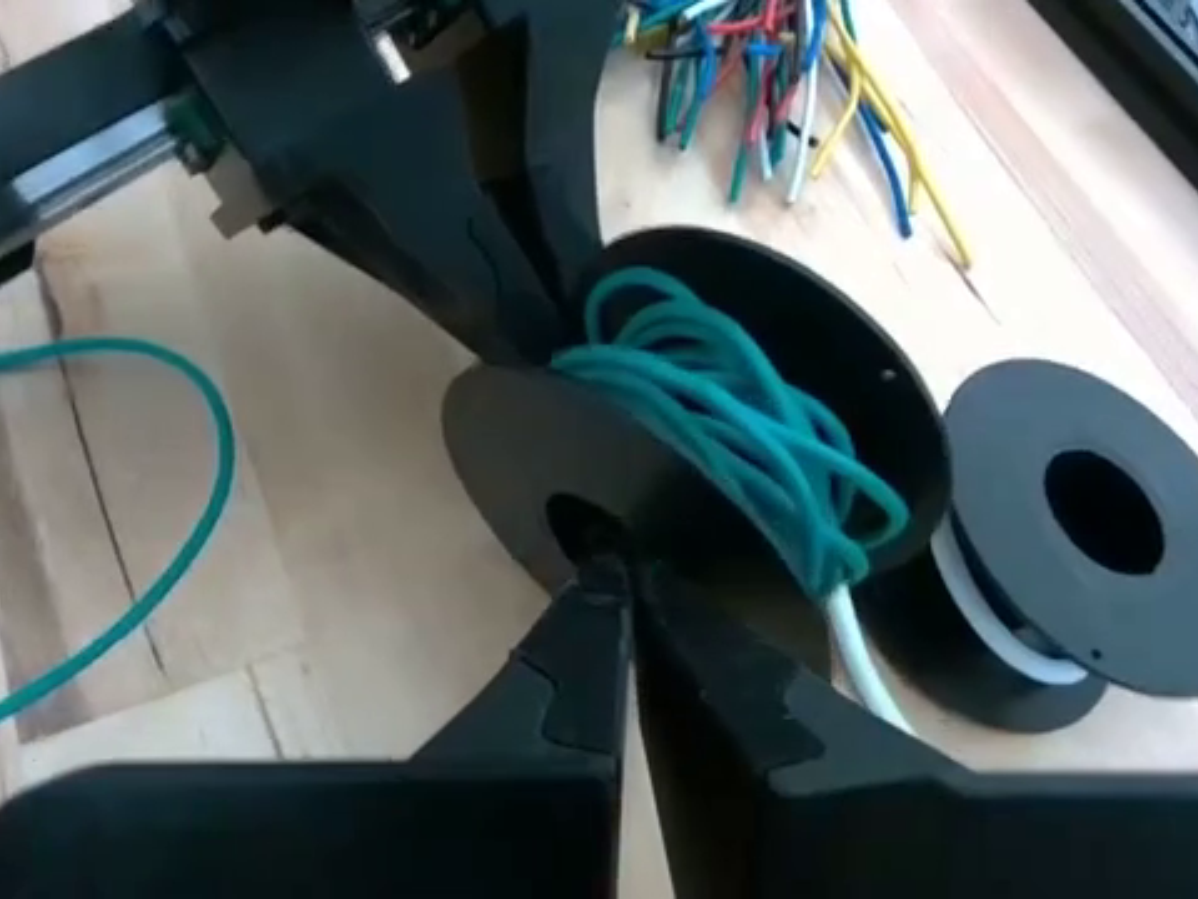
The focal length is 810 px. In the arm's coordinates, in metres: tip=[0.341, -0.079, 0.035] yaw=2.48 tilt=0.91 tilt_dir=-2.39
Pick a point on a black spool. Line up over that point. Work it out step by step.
Black spool: pixel (615, 460)
Spot straight below the gripper: (567, 673)
Offset right in the image ≈ -0.005 m, after correcting for the viewing angle (in raw pixels, the point is right of the landing spot)
Offset up in the image ≈ 0.014 m
Image right, in the arm's axes = (cos(yaw), sin(yaw)) = (cos(2.48), sin(2.48)) = (-0.789, 0.614)
Image up, in the arm's axes = (-sin(yaw), cos(yaw)) = (-0.614, -0.789)
Move = offset right * image right + offset up * image up = -0.005 * (-0.789, 0.614) + 0.014 * (-0.614, -0.789) = (-0.005, -0.014) m
Target = tip + move = (0.341, -0.079) + (-0.005, -0.014) = (0.336, -0.093) m
Distance to move = sqrt((-0.005)^2 + (-0.014)^2) = 0.015 m
Lined up to begin with (within 0.02 m)? 0.015 < 0.02, so yes
